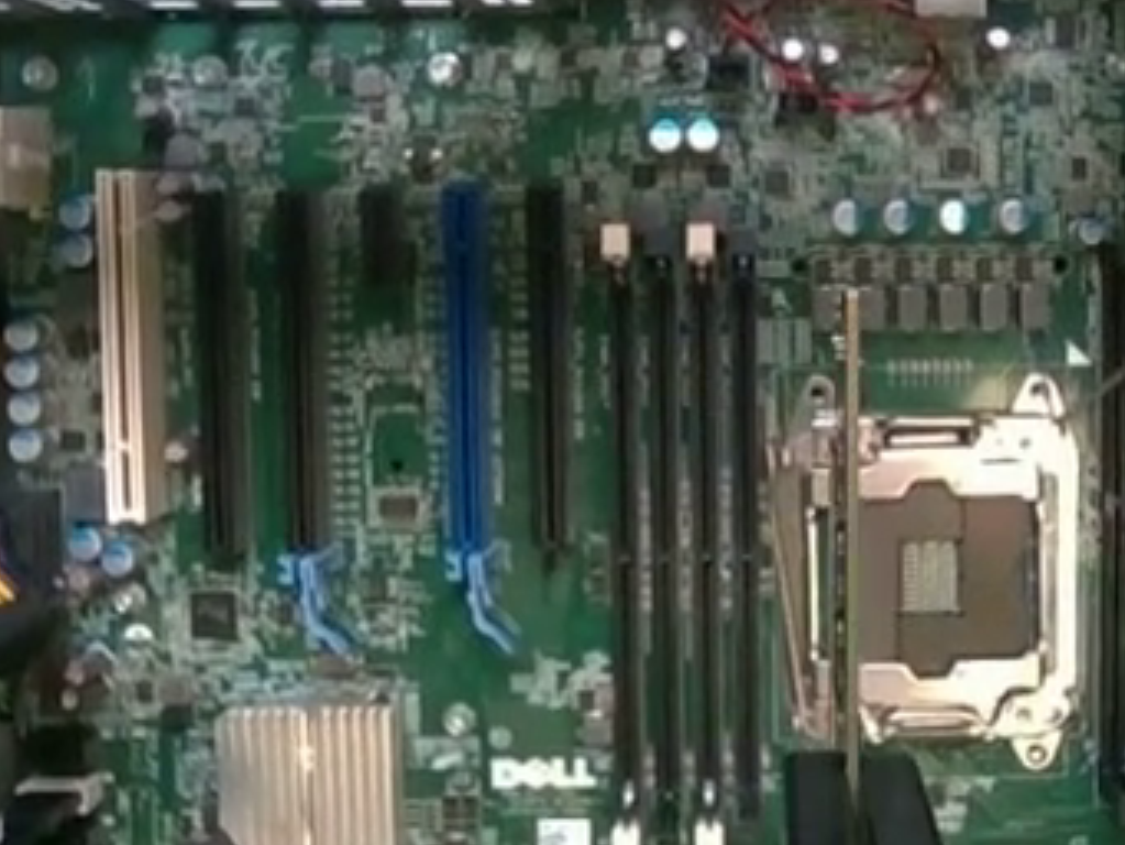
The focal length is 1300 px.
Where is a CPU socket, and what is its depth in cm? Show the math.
Pixel: (961, 556)
Edge pixels: (927, 417), (927, 737)
Apparent span = 737 - 417 = 320 px
True span ≈ 8.2 cm
Distance from the camera = focal length × true span / apparent span = 1300 × 8.2 / 320 = 33.3 cm
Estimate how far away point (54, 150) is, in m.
0.32
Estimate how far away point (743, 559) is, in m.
0.33
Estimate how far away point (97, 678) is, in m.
0.33
